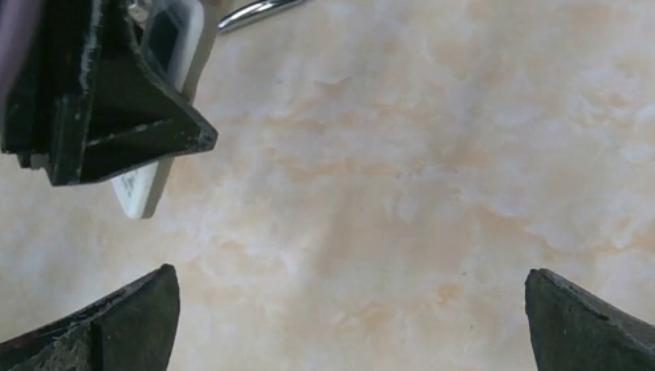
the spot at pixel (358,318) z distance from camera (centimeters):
35
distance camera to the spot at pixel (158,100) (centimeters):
26
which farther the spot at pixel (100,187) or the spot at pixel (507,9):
spot at pixel (100,187)
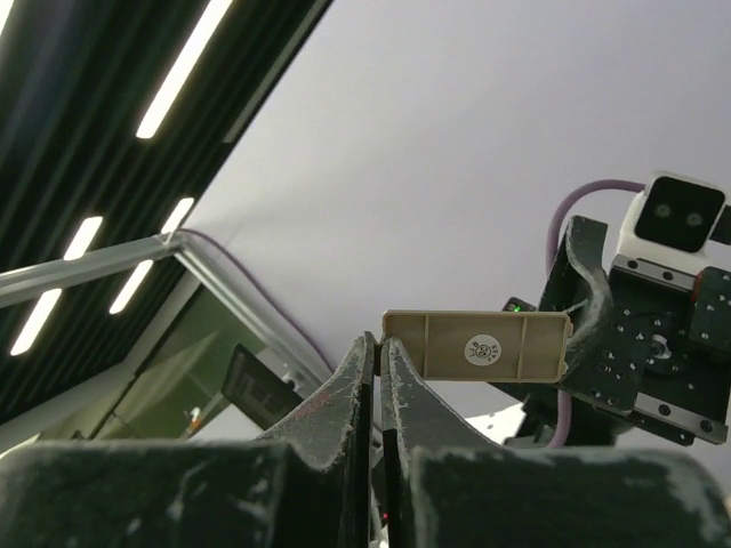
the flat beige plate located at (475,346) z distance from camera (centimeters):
15
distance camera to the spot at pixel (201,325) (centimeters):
402
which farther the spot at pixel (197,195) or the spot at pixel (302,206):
spot at pixel (197,195)
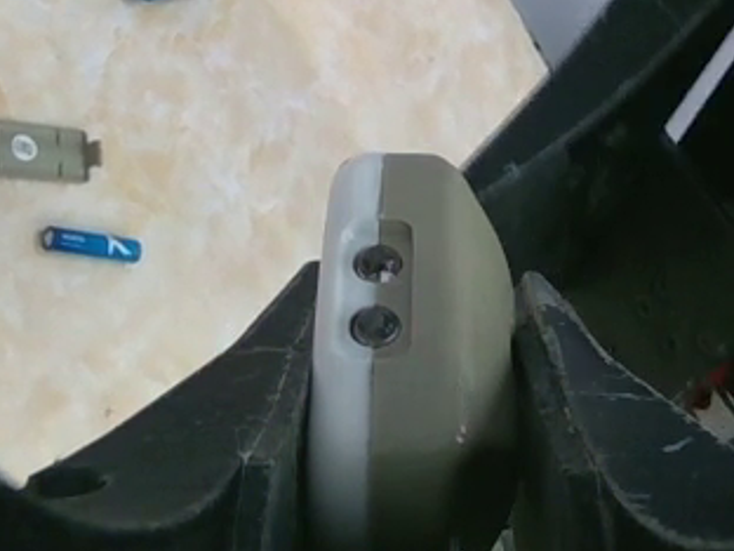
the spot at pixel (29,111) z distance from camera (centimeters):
43
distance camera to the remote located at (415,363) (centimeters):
10
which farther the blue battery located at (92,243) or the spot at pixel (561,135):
blue battery located at (92,243)
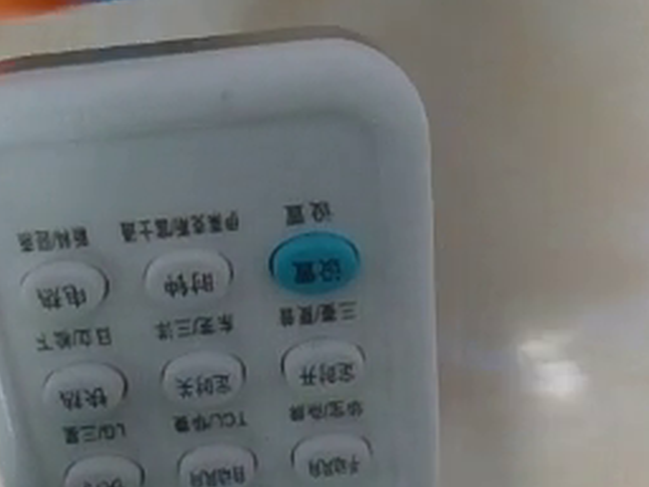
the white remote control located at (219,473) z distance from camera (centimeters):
12
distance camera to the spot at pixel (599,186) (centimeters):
17
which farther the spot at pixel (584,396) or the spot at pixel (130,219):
spot at pixel (584,396)
